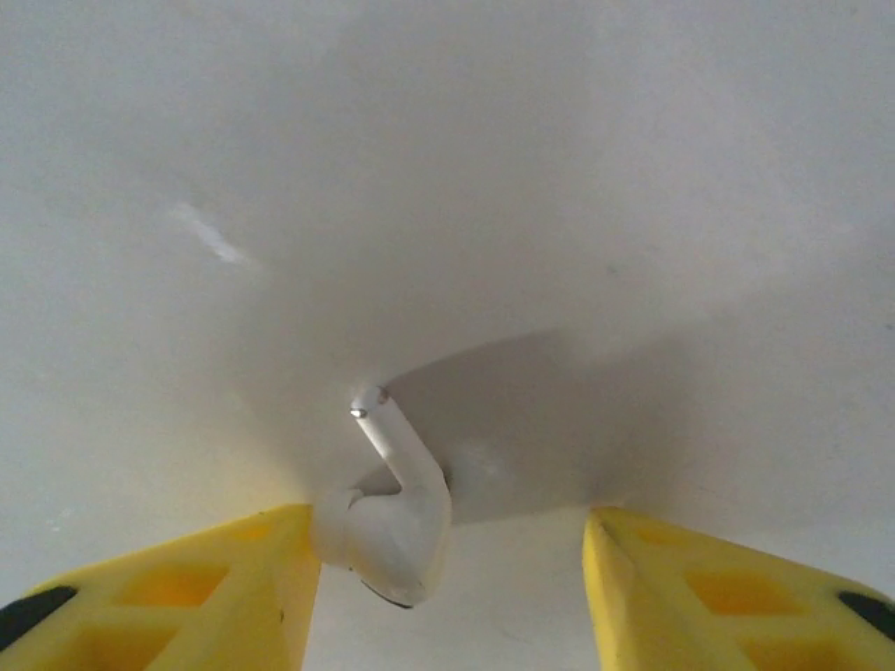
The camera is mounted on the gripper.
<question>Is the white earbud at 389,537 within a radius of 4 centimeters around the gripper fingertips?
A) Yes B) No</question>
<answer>A</answer>
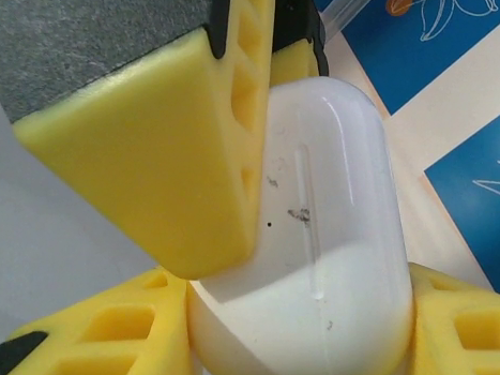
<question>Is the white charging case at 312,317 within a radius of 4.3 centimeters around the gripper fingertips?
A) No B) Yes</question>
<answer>B</answer>
